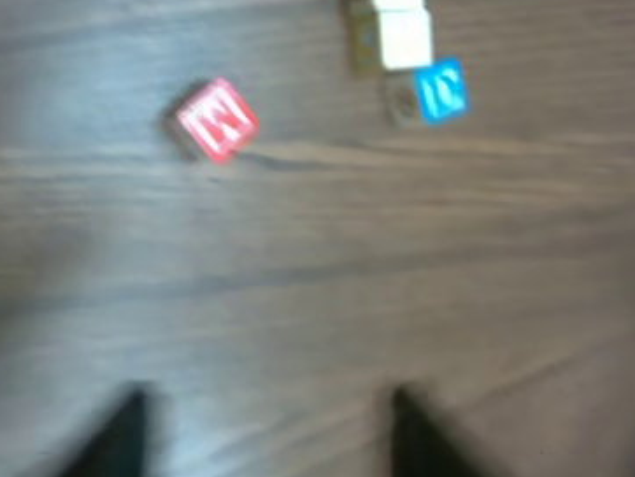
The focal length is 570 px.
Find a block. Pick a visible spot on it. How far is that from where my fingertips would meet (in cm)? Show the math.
Where the fingertips would meet: at (255, 411), depth ≈ 9.5 cm
Block: at (425, 93), depth ≈ 31.0 cm
Forward = object depth - fingertip depth = 31.0 - 9.5 = 21.5 cm
Right of the fingertips ≈ 9.0 cm
Down from the fingertips ≈ -9.7 cm
Straight-line distance = √(forward² + right² + down²) = √(21.5² + 9.0² + (-9.7)²) = 25.2 cm
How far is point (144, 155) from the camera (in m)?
0.290
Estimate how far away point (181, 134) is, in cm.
28.3
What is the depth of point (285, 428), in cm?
34.6
